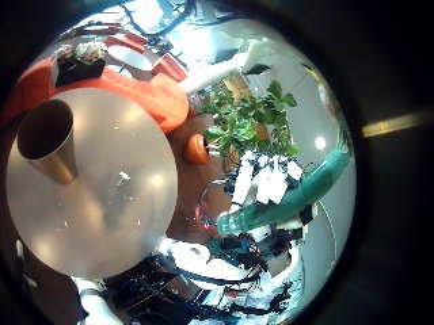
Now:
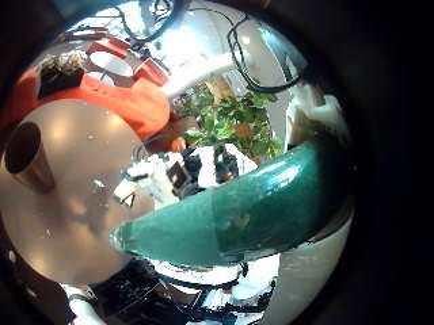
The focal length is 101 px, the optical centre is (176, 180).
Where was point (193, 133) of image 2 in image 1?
[214, 131]
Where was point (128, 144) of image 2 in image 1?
[154, 137]
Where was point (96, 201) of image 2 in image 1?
[121, 193]
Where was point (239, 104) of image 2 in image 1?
[259, 105]
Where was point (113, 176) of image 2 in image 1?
[139, 169]
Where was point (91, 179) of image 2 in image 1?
[116, 170]
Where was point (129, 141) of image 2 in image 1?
[155, 135]
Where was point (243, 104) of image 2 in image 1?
[263, 106]
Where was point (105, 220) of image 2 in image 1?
[128, 213]
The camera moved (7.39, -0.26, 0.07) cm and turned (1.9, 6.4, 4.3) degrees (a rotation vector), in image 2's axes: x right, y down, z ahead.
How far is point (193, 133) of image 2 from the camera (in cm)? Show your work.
In image 1: (214, 131)
Lens distortion: too large to triangulate
Estimated depth ≈ 97.6 cm
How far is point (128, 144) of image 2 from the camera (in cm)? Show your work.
In image 1: (154, 137)
Lens distortion: too large to triangulate
Estimated depth ≈ 55.8 cm
